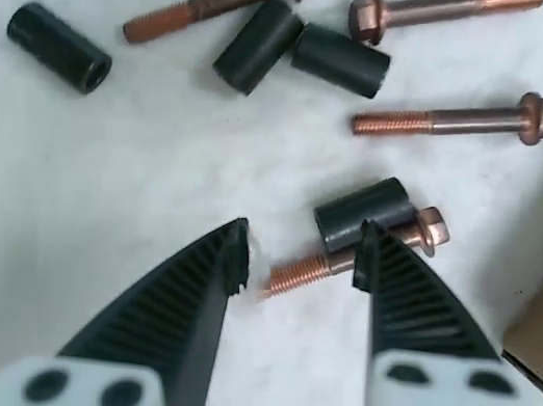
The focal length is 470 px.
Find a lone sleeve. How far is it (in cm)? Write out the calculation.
Position in the image: (58, 48)
Endpoints: (45, 64), (72, 29)
Size in the image = sqrt((72 - 45)^2 + (64 - 29)^2) = 44 px
Actual size ≈ 1.6 cm
Distance from the camera = focal length * actual size / size in the image = 470 * 1.6 / 44 = 17.1 cm
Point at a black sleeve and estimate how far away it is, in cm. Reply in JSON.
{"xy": [369, 209], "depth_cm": 16.8}
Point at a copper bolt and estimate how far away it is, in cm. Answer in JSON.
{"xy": [296, 273], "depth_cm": 17.8}
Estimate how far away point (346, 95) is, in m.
0.178
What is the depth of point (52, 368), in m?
0.075
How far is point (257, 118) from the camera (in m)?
0.179
